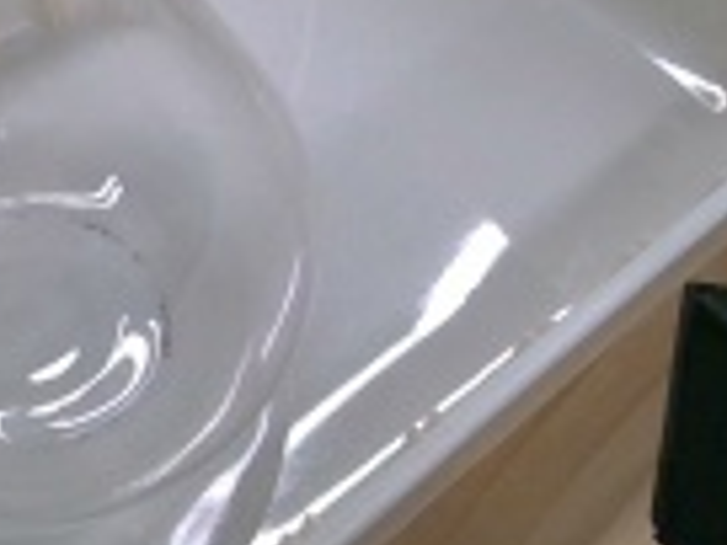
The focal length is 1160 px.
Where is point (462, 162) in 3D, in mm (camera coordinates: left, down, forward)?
(-17, -20, 223)

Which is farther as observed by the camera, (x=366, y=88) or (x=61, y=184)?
(x=366, y=88)

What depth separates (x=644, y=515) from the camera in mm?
188

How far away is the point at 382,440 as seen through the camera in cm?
18.8

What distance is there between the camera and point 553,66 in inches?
9.47

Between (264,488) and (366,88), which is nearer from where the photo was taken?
(264,488)

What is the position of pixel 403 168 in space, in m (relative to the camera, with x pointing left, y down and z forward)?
(-0.006, -0.019, 0.220)

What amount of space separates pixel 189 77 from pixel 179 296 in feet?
0.167

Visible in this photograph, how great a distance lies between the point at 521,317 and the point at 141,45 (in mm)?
91

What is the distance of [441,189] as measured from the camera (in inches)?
8.61

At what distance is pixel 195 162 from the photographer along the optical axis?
21.4 centimetres

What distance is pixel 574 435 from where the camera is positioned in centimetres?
19.5

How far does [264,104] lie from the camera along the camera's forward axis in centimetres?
22.5

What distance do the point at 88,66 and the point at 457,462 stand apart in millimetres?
125

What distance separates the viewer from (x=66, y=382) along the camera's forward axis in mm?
185

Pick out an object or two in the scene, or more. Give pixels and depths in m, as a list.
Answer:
- flask (29, 211): 0.202 m

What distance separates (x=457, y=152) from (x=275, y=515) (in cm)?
8.1

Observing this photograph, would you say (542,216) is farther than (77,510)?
Yes
